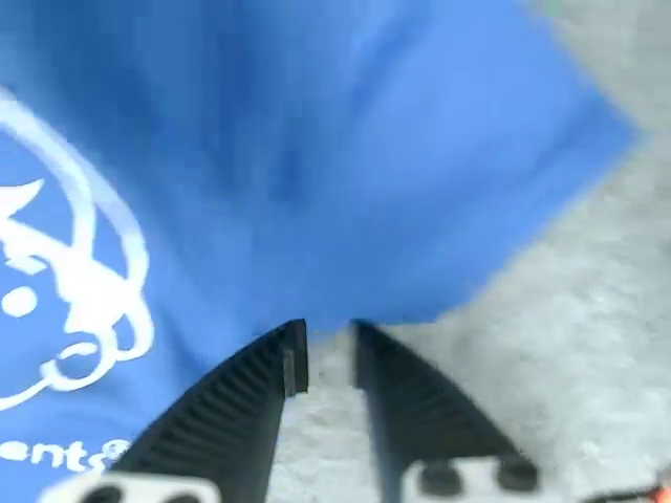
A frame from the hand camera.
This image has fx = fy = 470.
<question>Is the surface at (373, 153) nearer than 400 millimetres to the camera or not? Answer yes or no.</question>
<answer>Yes</answer>
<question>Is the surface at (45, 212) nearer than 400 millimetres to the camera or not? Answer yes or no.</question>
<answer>Yes</answer>
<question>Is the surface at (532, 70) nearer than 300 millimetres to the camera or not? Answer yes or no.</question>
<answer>Yes</answer>
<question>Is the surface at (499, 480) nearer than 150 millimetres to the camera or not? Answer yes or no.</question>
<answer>Yes</answer>
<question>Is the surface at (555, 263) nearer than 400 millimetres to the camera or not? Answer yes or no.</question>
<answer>Yes</answer>
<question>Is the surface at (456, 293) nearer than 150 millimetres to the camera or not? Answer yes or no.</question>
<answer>No</answer>
